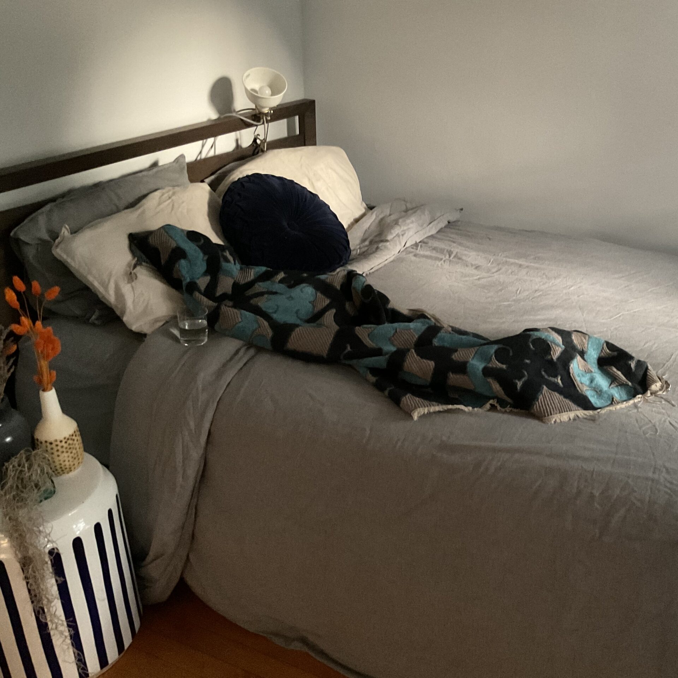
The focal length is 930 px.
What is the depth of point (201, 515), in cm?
202.4
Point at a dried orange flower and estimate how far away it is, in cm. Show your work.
Position in the image: (34, 329)
Opposite edges: (17, 276), (48, 390)
Size in pixels = sqrt((48 - 17)^2 + (390 - 276)^2) = 118 px
Actual size ≈ 22.9 cm
Distance = focal length * actual size / size in pixels = 930 * 22.9 / 118 = 180.5 cm
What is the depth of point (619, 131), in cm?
301.8
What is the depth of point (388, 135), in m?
3.348
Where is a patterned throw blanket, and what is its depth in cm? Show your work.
Position in the image: (397, 337)
Opposite edges: (136, 254), (661, 391)
Size in pixels = sqrt((661 - 136)^2 + (391 - 254)^2) = 543 px
Actual size ≈ 122.0 cm
Distance = focal length * actual size / size in pixels = 930 * 122.0 / 543 = 209.0 cm
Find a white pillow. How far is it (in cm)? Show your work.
Position in the image: (122, 267)
Opposite edges: (93, 290), (210, 191)
Size in pixels = sqrt((210 - 93)^2 + (290 - 191)^2) = 153 px
Actual size ≈ 36.1 cm
Distance = focal length * actual size / size in pixels = 930 * 36.1 / 153 = 219.4 cm
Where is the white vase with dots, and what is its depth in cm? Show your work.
Position in the image: (59, 436)
Opposite edges: (43, 391), (70, 472)
Size in pixels = sqrt((70 - 43)^2 + (472 - 391)^2) = 85 px
Actual size ≈ 17.0 cm
Distance = focal length * actual size / size in pixels = 930 * 17.0 / 85 = 186.0 cm
